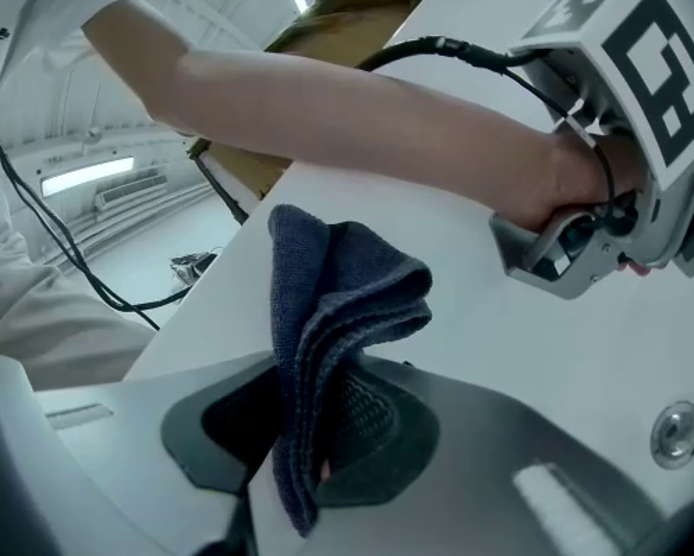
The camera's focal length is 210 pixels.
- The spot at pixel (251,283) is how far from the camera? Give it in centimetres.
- About 11.9 centimetres
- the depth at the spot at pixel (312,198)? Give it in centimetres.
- About 14.7 centimetres
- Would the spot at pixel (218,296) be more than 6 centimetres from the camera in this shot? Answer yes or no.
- Yes
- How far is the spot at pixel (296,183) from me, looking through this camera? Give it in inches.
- About 5.8 inches
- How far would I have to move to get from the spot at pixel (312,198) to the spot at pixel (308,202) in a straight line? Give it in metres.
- About 0.005 metres
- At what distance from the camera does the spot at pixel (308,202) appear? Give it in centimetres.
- About 14.5 centimetres
